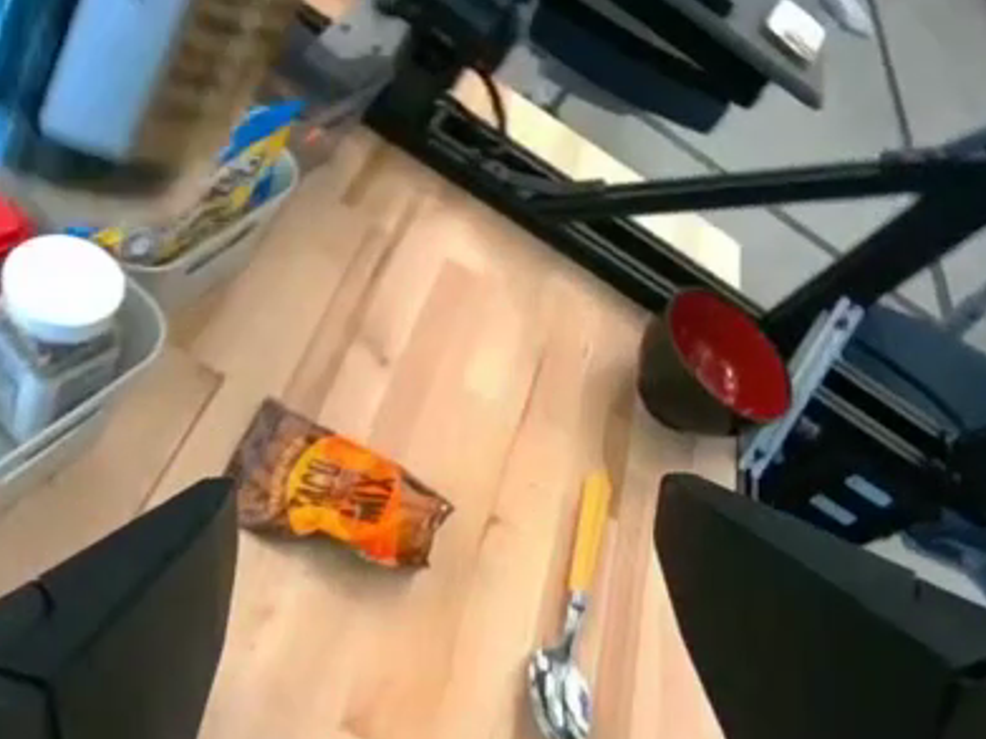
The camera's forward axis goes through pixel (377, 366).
Compute the offset of the white-lidded jar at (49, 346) from the fingertips (where they meet when closed) in the camera frame, x forward, y left, z up, in cm.
=> (21.1, 13.9, 2.7)
Express the taco seasoning packet's location in a fingertip-centered frame whose axes match the camera (x forward, y left, z up). Units: cm.
=> (32.9, 3.9, -4.5)
